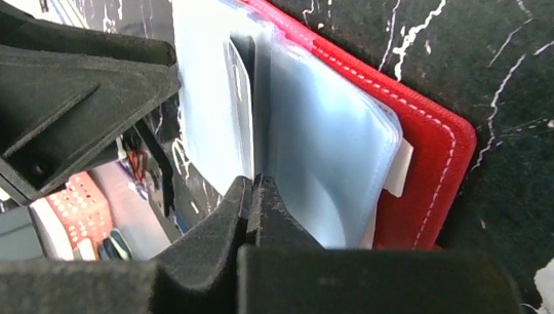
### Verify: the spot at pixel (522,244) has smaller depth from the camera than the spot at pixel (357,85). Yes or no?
yes

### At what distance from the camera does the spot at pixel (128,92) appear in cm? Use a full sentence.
The z-distance from the camera to the spot at pixel (128,92) is 19.9 centimetres.

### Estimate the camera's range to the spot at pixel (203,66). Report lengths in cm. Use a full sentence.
Seen from the camera, the spot at pixel (203,66) lies at a depth of 19.1 centimetres.

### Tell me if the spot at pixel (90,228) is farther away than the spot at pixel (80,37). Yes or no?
yes

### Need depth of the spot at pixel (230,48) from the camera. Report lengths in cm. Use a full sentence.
The range from the camera to the spot at pixel (230,48) is 17.0 centimetres.

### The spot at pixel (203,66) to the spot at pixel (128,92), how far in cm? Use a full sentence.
The actual distance between the spot at pixel (203,66) and the spot at pixel (128,92) is close to 3.7 centimetres.

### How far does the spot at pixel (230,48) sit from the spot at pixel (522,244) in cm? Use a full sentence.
The distance separating the spot at pixel (522,244) and the spot at pixel (230,48) is roughly 11.7 centimetres.

